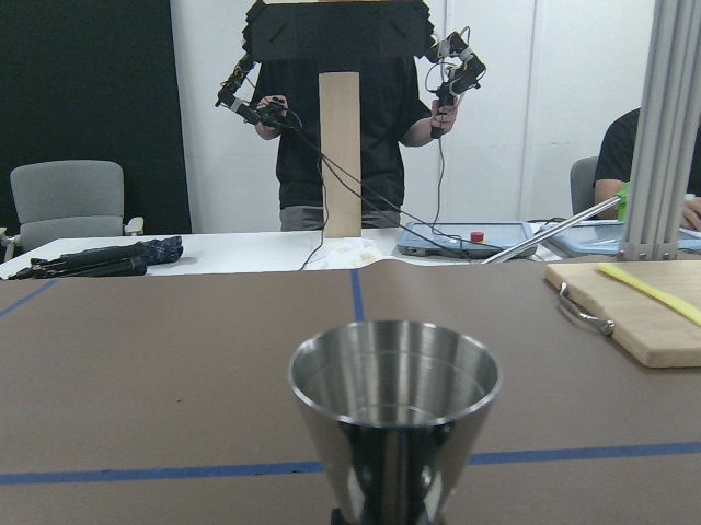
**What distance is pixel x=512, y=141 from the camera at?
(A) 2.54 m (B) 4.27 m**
(A)

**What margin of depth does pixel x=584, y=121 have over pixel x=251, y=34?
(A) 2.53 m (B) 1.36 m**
(B)

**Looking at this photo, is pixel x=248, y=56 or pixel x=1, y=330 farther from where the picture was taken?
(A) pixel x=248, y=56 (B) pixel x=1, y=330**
(A)

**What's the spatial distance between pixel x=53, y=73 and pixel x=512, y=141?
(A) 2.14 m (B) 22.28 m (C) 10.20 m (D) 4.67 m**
(A)

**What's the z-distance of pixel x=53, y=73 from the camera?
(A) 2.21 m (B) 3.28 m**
(A)

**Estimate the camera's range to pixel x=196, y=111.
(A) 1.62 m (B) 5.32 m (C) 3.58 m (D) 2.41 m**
(D)

